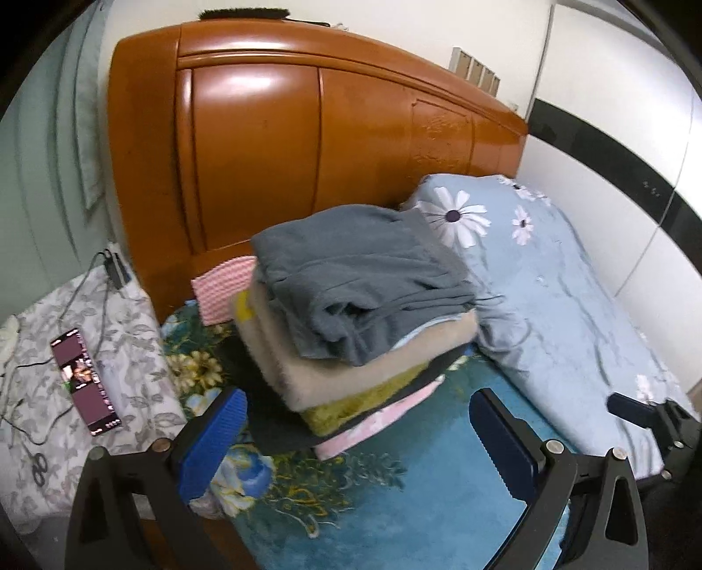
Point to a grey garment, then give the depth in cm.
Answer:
(360, 271), 26.0 cm

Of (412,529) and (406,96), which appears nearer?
(412,529)

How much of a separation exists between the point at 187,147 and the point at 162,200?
4.13 inches

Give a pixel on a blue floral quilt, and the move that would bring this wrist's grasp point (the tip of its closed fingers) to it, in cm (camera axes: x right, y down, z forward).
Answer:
(548, 297), offset (60.6, -6.3, 55.4)

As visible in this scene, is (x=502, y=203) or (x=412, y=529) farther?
(x=502, y=203)

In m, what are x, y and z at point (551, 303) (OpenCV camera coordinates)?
(0.607, -0.009, 0.673)

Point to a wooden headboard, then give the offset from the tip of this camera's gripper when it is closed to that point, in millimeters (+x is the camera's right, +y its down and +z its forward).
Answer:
(307, 154), offset (-93, -346, 355)

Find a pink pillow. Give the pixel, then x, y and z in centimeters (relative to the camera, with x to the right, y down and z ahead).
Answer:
(224, 290), at (-27.8, -3.5, 53.7)

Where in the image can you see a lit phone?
[85, 385]

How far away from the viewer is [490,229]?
2.034 ft

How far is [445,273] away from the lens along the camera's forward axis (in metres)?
0.312

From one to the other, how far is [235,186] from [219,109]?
0.519 feet

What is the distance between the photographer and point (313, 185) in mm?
547

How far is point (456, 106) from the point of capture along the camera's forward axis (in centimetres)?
62.9

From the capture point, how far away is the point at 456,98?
610 millimetres

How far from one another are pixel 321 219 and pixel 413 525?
455 millimetres

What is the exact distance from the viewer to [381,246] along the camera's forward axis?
0.309 m

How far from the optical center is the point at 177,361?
42.0 cm

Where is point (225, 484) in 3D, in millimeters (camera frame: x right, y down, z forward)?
(-191, 265, 306)

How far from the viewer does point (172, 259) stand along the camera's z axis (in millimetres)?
453

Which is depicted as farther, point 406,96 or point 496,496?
point 406,96

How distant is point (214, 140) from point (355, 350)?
0.425 metres
